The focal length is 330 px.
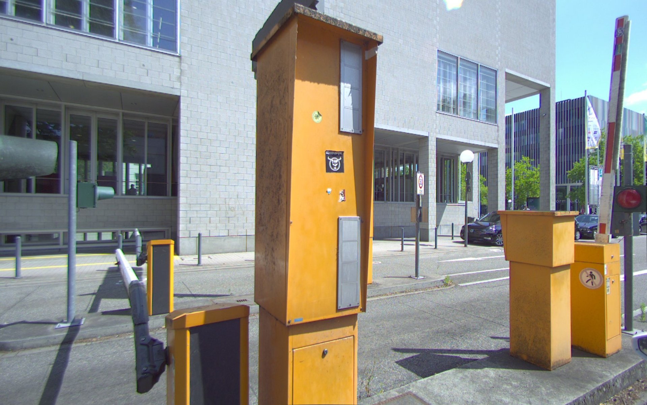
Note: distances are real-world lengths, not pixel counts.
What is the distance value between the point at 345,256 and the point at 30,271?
6.86 m

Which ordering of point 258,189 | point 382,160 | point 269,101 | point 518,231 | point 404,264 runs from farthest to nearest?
1. point 382,160
2. point 404,264
3. point 518,231
4. point 258,189
5. point 269,101

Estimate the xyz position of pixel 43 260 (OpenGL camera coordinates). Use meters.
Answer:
(-7.13, -1.35, -8.39)

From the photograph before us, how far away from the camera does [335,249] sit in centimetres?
1154

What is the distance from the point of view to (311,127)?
5.03 ft

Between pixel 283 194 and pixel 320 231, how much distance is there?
11.4 meters

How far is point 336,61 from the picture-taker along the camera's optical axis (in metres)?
1.25

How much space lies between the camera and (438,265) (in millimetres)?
8846

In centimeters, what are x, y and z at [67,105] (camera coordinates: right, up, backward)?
(-878, 324, -1127)

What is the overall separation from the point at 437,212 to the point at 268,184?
19636 mm

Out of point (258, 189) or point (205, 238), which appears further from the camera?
point (205, 238)

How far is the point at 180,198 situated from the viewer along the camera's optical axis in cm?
1023

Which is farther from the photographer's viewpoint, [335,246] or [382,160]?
[382,160]

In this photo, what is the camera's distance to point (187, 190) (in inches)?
408

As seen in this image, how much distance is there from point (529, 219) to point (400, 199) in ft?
50.8

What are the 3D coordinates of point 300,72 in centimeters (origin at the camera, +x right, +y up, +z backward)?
(-9, 46, -119)

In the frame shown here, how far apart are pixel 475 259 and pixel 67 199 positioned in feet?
31.8

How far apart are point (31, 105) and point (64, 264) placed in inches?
248

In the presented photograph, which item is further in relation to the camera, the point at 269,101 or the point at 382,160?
the point at 382,160

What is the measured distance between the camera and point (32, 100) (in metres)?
10.8

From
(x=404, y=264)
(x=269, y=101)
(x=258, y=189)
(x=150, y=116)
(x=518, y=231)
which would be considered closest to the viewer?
(x=269, y=101)

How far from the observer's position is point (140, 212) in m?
12.0

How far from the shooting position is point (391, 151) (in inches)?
730
